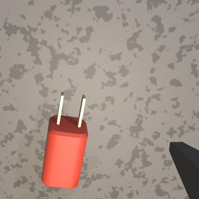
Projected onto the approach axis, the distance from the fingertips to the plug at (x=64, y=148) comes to 12 millimetres.
